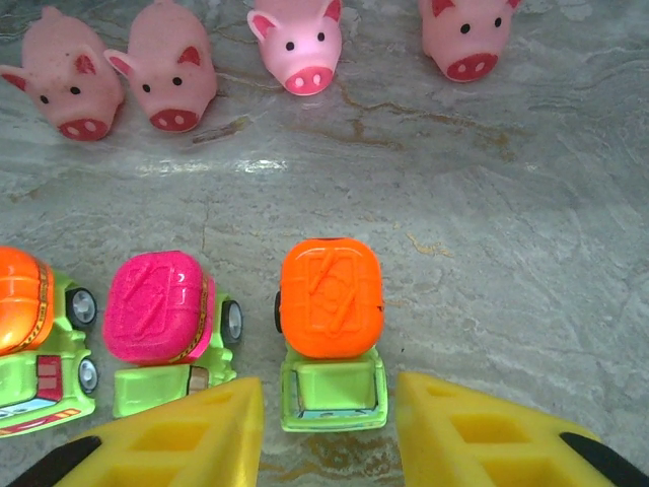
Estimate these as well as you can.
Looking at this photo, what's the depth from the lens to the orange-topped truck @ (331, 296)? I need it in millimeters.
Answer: 92 millimeters
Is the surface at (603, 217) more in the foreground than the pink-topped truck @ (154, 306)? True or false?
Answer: false
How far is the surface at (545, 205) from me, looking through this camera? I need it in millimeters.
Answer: 132 millimeters
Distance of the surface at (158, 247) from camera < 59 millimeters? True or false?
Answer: false
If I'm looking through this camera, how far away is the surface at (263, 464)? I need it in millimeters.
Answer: 115 millimeters
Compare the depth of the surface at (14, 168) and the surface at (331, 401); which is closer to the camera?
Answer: the surface at (331, 401)
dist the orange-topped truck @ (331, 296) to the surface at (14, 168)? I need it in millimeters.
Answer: 149 millimeters
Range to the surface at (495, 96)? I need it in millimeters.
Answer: 148 millimeters
